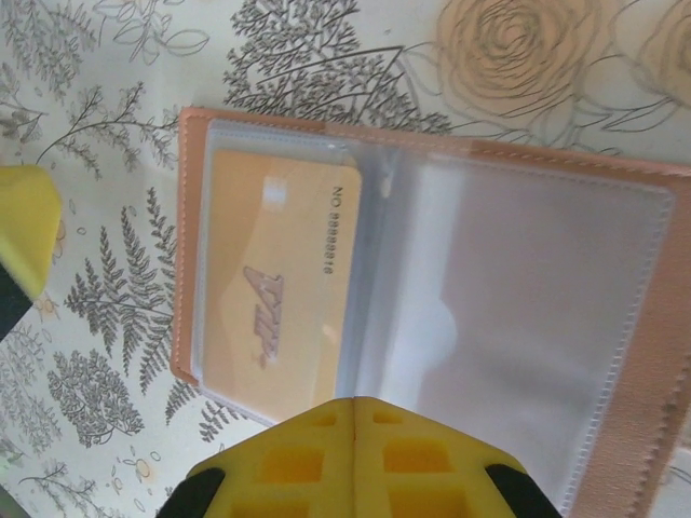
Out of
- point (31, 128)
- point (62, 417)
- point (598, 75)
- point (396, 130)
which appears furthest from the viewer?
point (62, 417)

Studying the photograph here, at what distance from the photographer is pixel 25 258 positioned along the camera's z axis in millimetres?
117

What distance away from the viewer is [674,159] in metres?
0.091

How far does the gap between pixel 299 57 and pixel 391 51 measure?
0.030 metres

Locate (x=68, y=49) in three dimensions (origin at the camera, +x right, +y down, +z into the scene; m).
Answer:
(-0.120, -0.090, 0.179)

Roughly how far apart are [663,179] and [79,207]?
218 millimetres

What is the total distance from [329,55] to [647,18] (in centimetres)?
7.8

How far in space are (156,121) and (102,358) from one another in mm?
117

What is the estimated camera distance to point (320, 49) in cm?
12.5

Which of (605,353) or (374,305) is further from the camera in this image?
(374,305)

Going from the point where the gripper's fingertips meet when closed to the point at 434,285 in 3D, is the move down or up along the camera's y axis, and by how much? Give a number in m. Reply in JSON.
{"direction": "up", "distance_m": 0.028}

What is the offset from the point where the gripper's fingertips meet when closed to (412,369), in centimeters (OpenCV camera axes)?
(1.8, -0.2, 3.3)

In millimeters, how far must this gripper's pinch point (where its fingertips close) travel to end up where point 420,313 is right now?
41

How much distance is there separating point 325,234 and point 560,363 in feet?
0.237

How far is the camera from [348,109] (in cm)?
12.4

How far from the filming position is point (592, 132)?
0.318 feet

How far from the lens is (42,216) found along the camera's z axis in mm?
128

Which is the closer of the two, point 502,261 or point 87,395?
point 502,261

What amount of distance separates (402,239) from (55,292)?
0.188 m

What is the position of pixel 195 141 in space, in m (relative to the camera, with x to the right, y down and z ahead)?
(-0.055, -0.042, 0.152)

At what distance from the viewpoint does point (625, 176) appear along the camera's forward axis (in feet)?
0.312

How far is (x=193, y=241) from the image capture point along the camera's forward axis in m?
0.160

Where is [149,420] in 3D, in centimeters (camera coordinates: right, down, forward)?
(-9.1, 7.4, 19.1)

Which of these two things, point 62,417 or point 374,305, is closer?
point 374,305

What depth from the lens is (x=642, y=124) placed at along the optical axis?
92 mm

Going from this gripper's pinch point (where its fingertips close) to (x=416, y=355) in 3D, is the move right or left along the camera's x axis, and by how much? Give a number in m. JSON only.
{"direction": "right", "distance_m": 0.019}

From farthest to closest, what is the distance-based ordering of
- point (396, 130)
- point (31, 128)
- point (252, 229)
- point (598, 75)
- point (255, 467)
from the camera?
1. point (31, 128)
2. point (252, 229)
3. point (396, 130)
4. point (598, 75)
5. point (255, 467)
